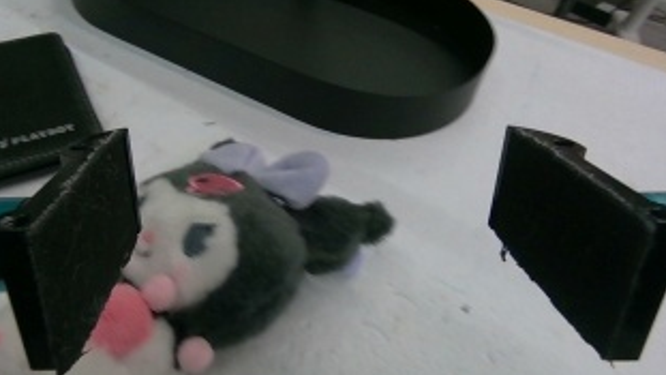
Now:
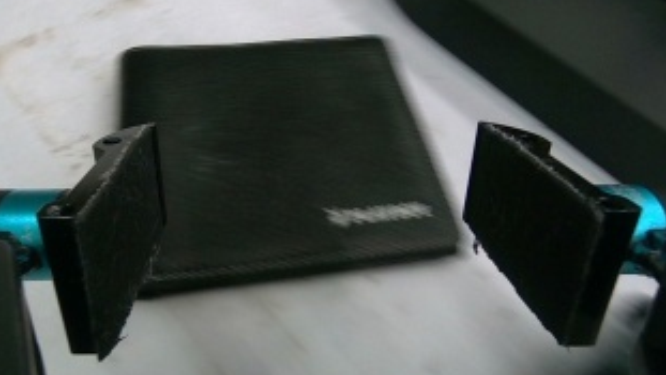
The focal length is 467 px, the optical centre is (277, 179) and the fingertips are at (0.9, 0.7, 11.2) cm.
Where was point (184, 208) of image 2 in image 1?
out of view
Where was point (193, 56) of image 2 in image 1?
out of view
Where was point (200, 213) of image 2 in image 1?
out of view
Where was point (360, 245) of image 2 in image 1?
[18, 156]
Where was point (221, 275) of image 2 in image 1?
out of view
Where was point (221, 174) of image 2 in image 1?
out of view
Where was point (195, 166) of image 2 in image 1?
out of view
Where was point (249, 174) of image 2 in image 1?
out of view
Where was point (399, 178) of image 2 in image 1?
[58, 114]
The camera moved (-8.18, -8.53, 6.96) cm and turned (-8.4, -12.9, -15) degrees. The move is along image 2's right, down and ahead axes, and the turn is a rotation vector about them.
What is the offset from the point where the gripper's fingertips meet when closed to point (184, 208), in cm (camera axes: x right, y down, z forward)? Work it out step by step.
In image 1: out of view, so can't triangulate
Depth ≈ 15.2 cm
Right of the camera = (x - centre x) × depth / focal length = (184 - 277) × 15.2 / 467 = -3.0 cm
Down from the camera = (y - centre y) × depth / focal length = (208 - 179) × 15.2 / 467 = 0.9 cm
Offset = (right, down, depth) - fingertips = (-3.0, 0.9, 15.2) - (0.9, 0.7, 11.2) = (-3.9, 0.2, 4.0) cm
Would closing now pinch that exact spot? no
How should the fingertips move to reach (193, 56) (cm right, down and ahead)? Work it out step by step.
In image 1: out of view, so can't triangulate
Depth ≈ 18.7 cm
Right of the camera = (x - centre x) × depth / focal length = (193 - 277) × 18.7 / 467 = -3.4 cm
Down from the camera = (y - centre y) × depth / focal length = (56 - 179) × 18.7 / 467 = -4.9 cm
Offset = (right, down, depth) - fingertips = (-3.4, -4.9, 18.7) - (0.9, 0.7, 11.2) = (-4.3, -5.6, 7.5) cm
Would closing now pinch that exact spot? no
